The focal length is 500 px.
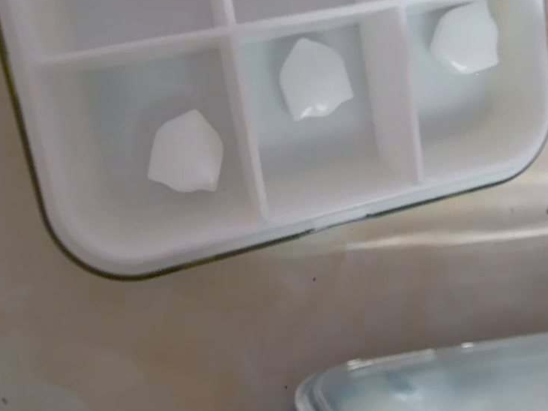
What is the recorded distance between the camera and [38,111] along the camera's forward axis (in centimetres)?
7.6

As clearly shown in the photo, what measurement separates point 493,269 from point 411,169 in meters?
0.04

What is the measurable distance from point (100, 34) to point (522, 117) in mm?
80

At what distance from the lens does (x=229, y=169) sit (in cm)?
9.6

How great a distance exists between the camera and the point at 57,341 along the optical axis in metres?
0.10

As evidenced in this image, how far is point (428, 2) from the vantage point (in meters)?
0.09

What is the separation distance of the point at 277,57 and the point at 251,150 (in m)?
0.02

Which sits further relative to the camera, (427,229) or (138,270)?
(427,229)

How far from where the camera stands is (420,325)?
0.11 m

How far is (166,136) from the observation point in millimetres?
91

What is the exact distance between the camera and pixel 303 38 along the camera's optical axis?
0.09 meters

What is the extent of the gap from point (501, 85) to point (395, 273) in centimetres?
4.3

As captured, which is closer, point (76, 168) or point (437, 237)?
point (76, 168)

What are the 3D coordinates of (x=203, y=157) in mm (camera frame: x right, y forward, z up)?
(-13, 92, 8)

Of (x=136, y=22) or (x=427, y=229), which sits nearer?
(x=136, y=22)

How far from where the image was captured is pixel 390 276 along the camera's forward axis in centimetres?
11.0

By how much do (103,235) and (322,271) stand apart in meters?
0.05

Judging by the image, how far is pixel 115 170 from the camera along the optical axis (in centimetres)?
9.4

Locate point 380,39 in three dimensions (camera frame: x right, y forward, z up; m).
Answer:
(0.019, 0.089, 0.028)

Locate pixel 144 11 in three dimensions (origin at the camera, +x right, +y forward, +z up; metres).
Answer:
(-0.023, 0.090, 0.033)

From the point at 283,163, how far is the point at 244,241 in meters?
0.02
